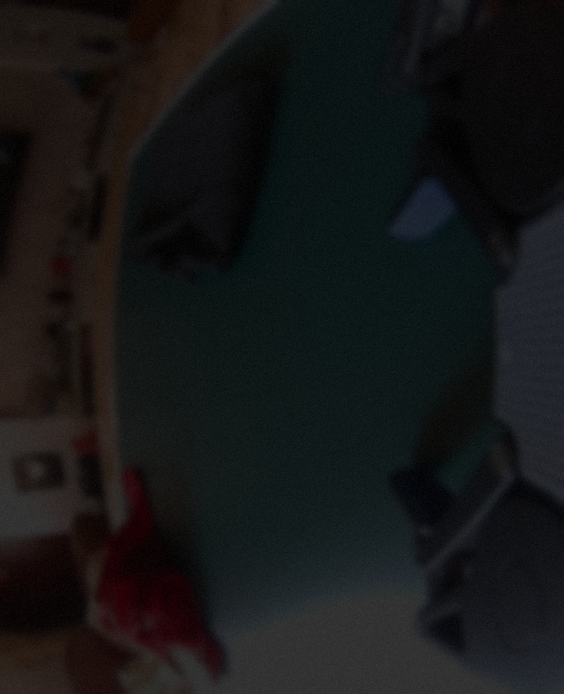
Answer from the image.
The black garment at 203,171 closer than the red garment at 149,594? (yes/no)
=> Yes
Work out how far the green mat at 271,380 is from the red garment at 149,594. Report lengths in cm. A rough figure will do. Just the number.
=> 32
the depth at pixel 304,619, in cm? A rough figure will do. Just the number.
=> 20
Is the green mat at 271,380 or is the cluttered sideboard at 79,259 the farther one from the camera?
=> cluttered sideboard
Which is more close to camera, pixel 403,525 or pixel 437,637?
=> pixel 437,637
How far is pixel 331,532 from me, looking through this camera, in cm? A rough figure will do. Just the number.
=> 18
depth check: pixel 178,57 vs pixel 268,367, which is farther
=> pixel 178,57
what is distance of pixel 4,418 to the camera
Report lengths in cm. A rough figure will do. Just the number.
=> 174
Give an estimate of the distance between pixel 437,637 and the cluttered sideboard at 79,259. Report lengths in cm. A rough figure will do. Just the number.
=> 225
